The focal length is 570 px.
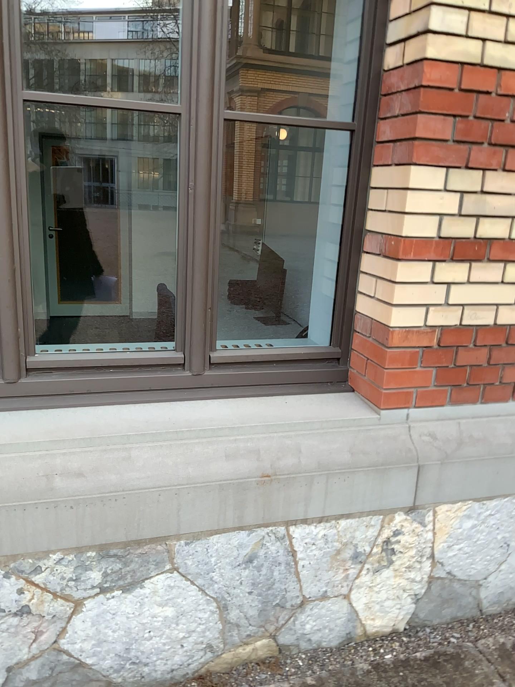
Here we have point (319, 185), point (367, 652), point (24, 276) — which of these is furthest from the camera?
point (319, 185)

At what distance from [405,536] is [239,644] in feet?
2.15

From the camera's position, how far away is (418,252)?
70.1 inches

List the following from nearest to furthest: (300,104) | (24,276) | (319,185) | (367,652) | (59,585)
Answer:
(59,585) → (24,276) → (367,652) → (319,185) → (300,104)

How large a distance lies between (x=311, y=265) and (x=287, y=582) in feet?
6.86

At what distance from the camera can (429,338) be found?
1853 millimetres

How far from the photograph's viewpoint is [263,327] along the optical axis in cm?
377

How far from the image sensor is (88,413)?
1.67m

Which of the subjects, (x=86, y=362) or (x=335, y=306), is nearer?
(x=86, y=362)

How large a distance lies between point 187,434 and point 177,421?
53 mm

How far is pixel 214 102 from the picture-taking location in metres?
1.70

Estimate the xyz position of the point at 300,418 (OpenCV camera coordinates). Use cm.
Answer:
(14, 27, 183)

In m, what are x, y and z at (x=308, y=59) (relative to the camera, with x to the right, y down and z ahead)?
(0.34, -1.81, 3.70)

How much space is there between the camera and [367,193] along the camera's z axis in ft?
6.00

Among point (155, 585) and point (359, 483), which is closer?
point (155, 585)

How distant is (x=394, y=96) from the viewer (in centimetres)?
173

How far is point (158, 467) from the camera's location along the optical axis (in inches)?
64.2

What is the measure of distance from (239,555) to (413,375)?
802mm

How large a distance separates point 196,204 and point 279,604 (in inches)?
52.0

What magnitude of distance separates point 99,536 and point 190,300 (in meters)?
0.75

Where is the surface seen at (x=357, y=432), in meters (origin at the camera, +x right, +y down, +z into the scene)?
(0.32, 0.31, 1.84)

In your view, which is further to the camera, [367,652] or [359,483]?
[367,652]

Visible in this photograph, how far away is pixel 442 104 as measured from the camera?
1.66m
